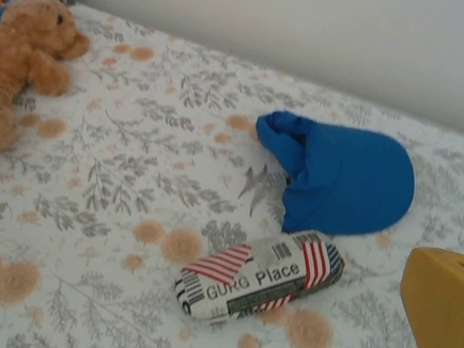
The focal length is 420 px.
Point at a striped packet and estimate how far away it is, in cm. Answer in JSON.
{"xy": [260, 277], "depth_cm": 38.5}
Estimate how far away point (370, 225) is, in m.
0.45
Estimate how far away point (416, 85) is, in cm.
57.8
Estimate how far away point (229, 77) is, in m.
0.65
